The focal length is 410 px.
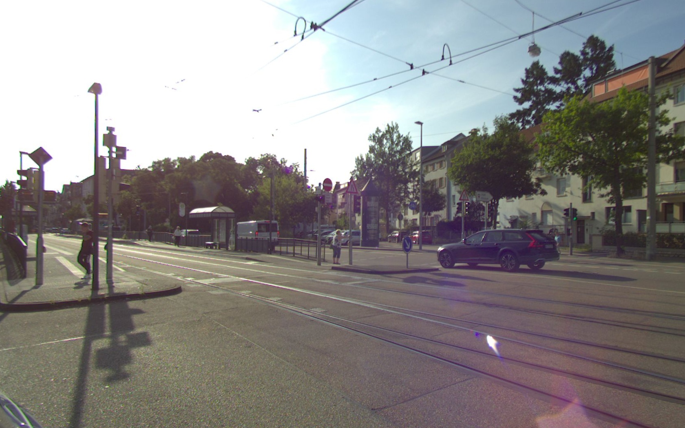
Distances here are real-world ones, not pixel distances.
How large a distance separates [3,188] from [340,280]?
47807 mm

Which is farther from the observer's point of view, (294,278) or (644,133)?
(644,133)

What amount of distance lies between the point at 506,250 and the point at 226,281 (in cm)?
964

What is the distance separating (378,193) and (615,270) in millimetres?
19865

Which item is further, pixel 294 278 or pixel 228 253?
pixel 228 253

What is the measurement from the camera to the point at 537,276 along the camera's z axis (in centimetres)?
1257

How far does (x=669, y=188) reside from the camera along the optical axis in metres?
28.8

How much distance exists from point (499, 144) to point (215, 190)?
38.0 metres

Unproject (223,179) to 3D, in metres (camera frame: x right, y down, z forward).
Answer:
(-16.41, -4.67, 56.86)

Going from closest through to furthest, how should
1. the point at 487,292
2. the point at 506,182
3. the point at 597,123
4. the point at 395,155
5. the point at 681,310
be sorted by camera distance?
the point at 681,310
the point at 487,292
the point at 597,123
the point at 506,182
the point at 395,155

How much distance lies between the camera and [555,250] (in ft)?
42.8

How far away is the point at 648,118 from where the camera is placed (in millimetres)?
24109

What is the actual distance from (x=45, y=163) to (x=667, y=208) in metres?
38.4

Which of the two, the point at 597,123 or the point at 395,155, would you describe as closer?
the point at 597,123

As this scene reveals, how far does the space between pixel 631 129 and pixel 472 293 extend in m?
24.1

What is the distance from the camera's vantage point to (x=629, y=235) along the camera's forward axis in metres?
27.6

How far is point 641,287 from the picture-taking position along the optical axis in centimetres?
1021

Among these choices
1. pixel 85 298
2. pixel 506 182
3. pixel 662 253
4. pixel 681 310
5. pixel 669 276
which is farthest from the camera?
pixel 506 182

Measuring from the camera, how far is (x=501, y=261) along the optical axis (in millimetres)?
14559

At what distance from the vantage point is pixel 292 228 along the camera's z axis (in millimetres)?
49936

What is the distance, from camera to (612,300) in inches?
331

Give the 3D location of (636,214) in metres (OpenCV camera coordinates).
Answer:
(24.02, 0.01, 32.67)

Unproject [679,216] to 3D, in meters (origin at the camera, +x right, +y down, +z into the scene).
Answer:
(24.90, 0.19, 29.48)
